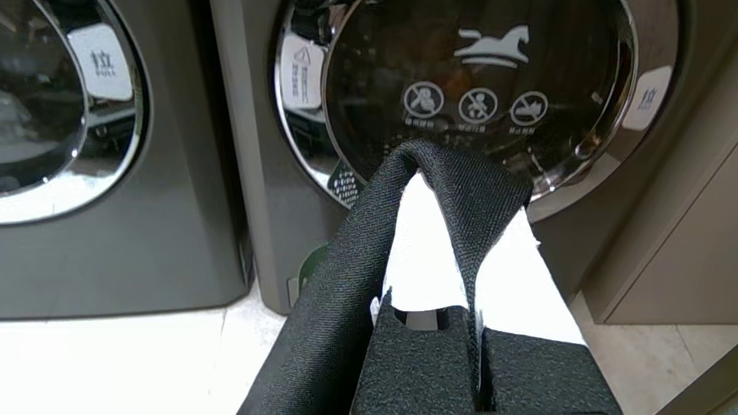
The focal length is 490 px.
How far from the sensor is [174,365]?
97.9 centimetres

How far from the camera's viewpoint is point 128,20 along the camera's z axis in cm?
60.2

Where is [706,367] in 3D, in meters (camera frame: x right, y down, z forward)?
(0.731, 0.347, 1.025)

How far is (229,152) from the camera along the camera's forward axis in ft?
2.691

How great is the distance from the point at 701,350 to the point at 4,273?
54.54 inches

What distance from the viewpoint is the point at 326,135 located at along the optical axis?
68.9 centimetres

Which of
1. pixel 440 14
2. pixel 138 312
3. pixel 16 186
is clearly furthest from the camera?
pixel 138 312

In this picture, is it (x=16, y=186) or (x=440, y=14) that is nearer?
(x=440, y=14)

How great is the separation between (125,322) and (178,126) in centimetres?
50.9

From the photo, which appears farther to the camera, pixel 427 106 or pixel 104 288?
pixel 104 288

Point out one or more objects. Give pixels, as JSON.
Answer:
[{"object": "black garment", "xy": [350, 277]}]

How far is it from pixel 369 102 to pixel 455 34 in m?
0.143

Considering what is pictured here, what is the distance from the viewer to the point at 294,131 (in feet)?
2.259

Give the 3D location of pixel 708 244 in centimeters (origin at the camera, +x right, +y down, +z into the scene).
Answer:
(63.2, 6.9, 87.6)

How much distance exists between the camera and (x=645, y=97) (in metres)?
0.653

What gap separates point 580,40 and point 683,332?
2.697ft

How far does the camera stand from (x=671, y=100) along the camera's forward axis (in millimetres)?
662

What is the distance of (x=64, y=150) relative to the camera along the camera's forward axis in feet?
2.405
